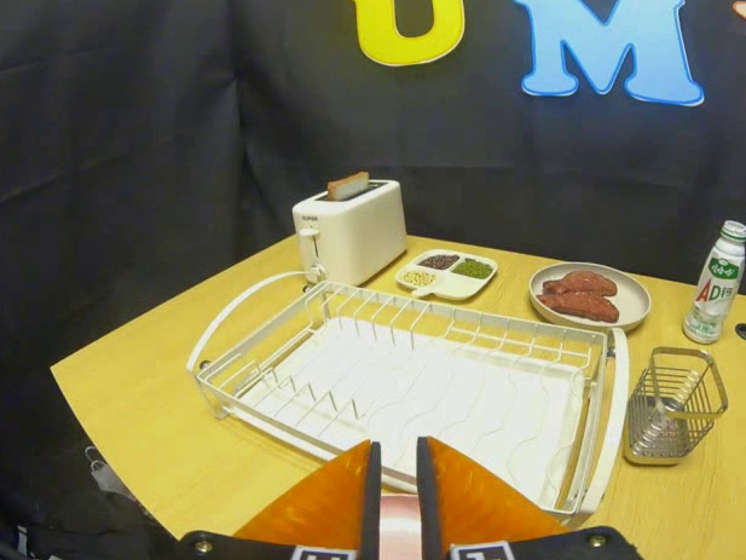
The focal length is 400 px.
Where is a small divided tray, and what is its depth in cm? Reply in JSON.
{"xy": [445, 275], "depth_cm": 69.3}
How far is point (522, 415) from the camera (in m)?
0.375
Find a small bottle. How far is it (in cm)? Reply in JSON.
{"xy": [715, 281], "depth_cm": 40.6}
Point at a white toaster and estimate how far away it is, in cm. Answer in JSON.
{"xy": [348, 229], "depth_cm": 63.7}
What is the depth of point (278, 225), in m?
1.148
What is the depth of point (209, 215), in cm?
105.2
